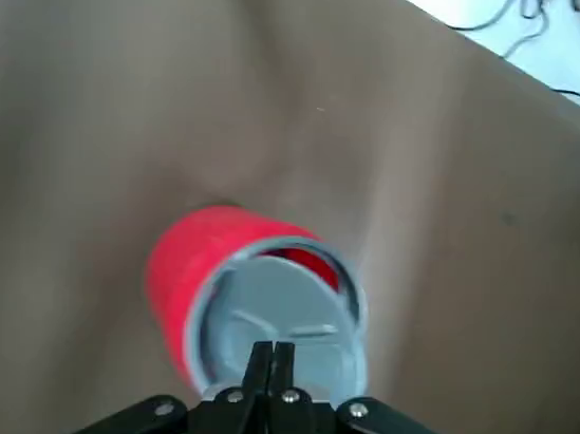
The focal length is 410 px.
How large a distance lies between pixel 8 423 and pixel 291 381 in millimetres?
507

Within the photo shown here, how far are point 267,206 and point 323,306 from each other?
0.230 m

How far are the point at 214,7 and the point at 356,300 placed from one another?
0.389 metres

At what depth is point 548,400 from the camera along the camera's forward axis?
34.11 inches

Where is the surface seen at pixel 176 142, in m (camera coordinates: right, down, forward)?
(-0.138, -0.091, 0.507)

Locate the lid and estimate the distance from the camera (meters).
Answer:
[276, 326], 0.351 meters

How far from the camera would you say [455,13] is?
26.04 inches

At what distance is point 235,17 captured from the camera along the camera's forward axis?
1.709ft

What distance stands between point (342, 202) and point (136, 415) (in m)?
0.526

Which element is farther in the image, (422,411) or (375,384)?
(422,411)

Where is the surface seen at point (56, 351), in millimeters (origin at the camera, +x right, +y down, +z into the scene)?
(-274, 157, 476)

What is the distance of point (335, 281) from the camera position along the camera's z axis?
39.3cm

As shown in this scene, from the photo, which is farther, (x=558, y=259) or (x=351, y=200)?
(x=558, y=259)

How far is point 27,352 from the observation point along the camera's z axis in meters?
0.465

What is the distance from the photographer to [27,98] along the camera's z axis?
44.3 cm

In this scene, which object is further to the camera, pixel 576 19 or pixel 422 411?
pixel 576 19

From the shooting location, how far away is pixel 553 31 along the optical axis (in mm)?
759

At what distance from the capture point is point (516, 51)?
72.5 centimetres
